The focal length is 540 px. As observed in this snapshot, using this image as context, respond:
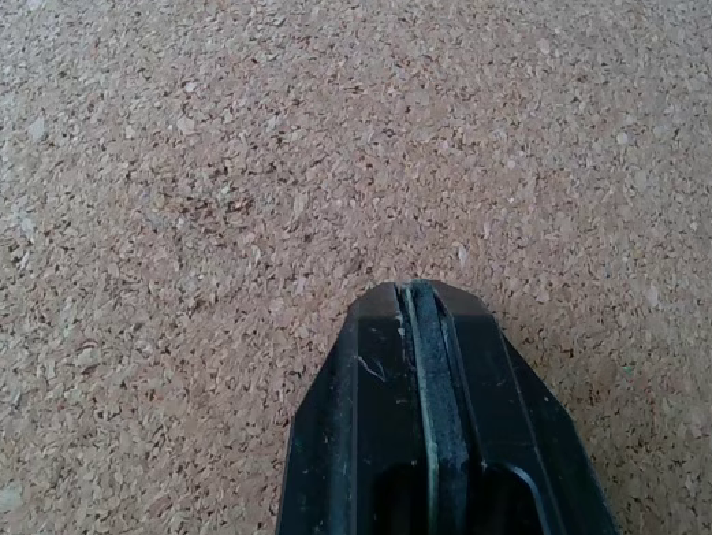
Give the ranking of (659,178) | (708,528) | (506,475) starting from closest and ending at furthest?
(506,475), (708,528), (659,178)

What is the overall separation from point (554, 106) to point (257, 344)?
0.09 meters

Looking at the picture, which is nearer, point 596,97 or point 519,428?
point 519,428

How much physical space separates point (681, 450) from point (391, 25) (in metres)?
0.11

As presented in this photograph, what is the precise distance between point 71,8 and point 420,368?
12.8 centimetres

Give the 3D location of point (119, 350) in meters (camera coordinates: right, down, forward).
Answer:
(-0.045, 0.016, 0.103)

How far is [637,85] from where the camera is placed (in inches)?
4.94

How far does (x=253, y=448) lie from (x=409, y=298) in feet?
0.13

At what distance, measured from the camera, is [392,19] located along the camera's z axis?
13.0 cm

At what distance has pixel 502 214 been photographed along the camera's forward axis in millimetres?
114

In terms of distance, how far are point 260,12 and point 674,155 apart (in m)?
0.10

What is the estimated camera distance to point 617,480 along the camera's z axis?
0.10 meters

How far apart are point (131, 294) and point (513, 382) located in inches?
2.98

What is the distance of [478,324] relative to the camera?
7.7cm

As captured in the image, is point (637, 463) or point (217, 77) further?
point (217, 77)

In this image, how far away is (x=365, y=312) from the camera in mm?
86

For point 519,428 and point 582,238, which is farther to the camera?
point 582,238

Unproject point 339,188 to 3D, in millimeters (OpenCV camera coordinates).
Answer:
(-4, -17, 116)

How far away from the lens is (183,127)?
0.396ft

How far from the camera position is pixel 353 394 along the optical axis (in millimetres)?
67

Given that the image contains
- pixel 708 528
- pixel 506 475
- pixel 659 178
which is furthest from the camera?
pixel 659 178

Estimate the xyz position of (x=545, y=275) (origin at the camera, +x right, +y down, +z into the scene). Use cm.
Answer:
(3.9, 0.2, 10.9)

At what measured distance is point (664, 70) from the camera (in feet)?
0.42
